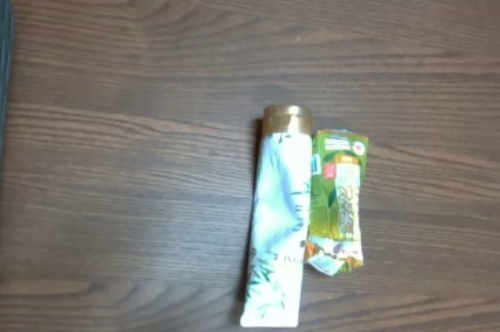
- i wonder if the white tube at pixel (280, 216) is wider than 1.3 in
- yes
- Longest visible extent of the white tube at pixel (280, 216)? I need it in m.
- approximately 0.208 m
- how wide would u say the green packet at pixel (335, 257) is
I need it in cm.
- approximately 4.4 cm
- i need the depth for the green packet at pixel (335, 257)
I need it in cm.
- approximately 41.9 cm
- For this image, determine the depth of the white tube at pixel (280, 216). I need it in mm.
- approximately 421 mm
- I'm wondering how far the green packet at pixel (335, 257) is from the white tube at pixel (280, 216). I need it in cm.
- approximately 6.4 cm
